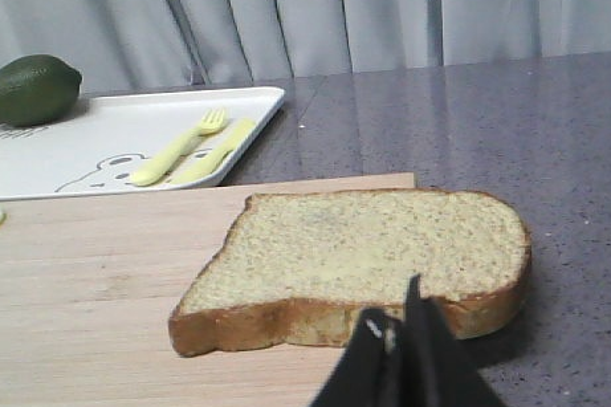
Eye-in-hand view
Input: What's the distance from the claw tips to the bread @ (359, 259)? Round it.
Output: 6 inches
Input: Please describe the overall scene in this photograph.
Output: A slice of bread rests partly on a wooden board on a dark, speckled surface. Behind it is a white tray holding a fork and another utensil, with a dark green, avocado-like object at the left. A pale, pleated curtain-like backdrop is visible at the rear, and dark gripper parts appear at the bottom edge.
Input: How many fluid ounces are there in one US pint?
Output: One US pint contains 16 US fluid ounces.
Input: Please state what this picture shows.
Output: The picture shows a tabletop scene with food items, a tray and utensils, viewed from a camera beside a dark gripper.
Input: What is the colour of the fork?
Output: Pale yellow.
